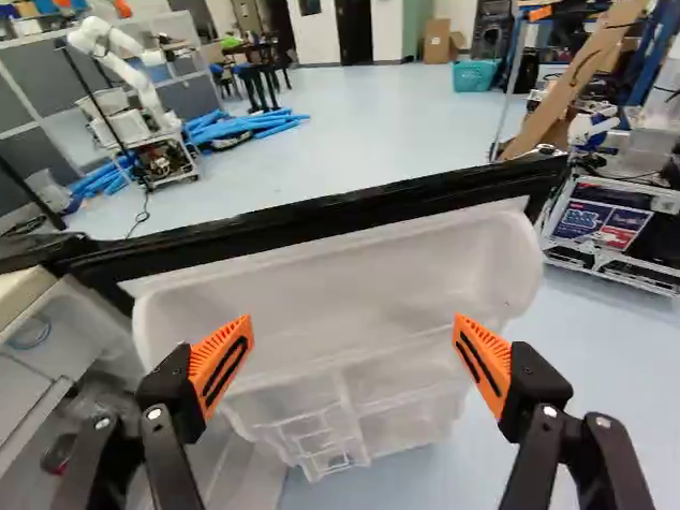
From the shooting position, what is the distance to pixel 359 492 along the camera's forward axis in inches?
25.46

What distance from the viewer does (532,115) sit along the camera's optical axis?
1609 millimetres

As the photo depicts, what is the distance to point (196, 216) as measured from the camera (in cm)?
189.3

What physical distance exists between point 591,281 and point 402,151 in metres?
1.683

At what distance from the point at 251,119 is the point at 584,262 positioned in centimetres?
330.7

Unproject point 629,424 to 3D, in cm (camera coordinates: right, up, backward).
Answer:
(86.4, -50.6, -66.9)

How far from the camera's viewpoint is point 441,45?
16.096 feet

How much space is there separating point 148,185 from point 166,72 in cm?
138.2

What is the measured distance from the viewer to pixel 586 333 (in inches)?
35.17

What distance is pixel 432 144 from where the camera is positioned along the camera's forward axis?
2.306 m

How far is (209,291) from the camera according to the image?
0.265 metres

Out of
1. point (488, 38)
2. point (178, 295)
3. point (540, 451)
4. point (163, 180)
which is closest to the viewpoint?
point (540, 451)

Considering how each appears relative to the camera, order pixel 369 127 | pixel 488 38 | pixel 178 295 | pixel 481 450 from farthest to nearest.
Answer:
pixel 488 38 → pixel 369 127 → pixel 481 450 → pixel 178 295

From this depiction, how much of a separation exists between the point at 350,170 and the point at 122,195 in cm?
201.0

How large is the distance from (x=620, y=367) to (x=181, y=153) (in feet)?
9.951

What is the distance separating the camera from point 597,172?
2.967 ft

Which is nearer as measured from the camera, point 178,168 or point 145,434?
point 145,434

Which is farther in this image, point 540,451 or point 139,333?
point 139,333

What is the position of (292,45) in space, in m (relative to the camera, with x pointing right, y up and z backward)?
(-1.219, 5.380, -6.789)

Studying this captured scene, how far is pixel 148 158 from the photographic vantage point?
2.206 meters

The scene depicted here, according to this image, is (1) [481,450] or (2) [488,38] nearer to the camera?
(1) [481,450]

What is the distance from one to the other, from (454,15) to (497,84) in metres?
2.985

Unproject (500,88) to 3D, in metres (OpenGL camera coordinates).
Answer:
(2.151, 2.227, -3.385)
